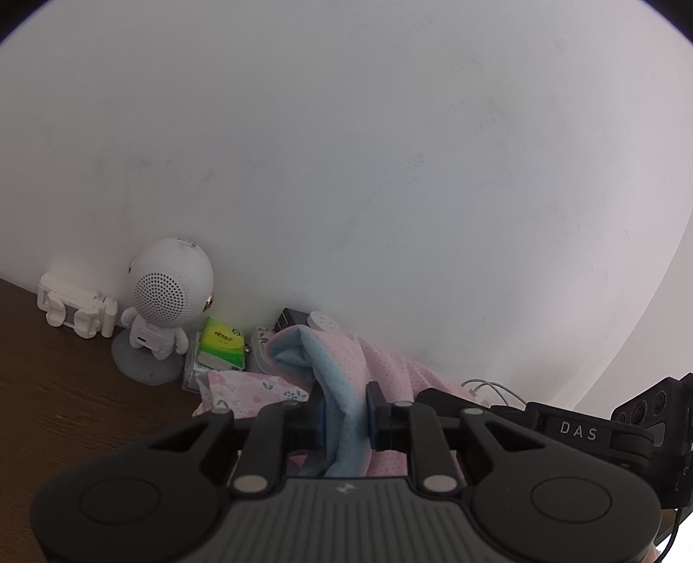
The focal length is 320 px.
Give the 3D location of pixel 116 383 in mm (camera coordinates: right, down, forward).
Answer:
(-211, 66, 237)

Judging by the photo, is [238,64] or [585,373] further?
[585,373]

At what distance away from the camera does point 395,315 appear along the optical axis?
1.397 ft

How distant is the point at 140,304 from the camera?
236mm

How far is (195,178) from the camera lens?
26.2 centimetres

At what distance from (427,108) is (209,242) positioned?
0.885ft

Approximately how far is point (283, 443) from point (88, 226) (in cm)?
31.7

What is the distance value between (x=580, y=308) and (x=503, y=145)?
470mm

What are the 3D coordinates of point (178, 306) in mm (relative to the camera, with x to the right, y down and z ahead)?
(-140, -5, 244)

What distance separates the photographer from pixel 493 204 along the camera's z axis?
379 millimetres

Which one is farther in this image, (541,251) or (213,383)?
(541,251)

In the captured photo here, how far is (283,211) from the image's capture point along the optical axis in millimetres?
310

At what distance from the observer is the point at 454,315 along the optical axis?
0.462m

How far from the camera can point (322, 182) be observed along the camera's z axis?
305 mm

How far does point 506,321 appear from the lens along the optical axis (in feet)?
1.686

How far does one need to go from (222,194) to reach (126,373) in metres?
0.197

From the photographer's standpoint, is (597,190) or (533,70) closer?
(533,70)

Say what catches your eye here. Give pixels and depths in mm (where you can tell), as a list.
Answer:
- green tissue pack (221, 342): 316 mm
- white robot-shaped speaker (167, 295): 236 mm
- pink dotted garment (381, 368)
- dark wooden table (52, 390)
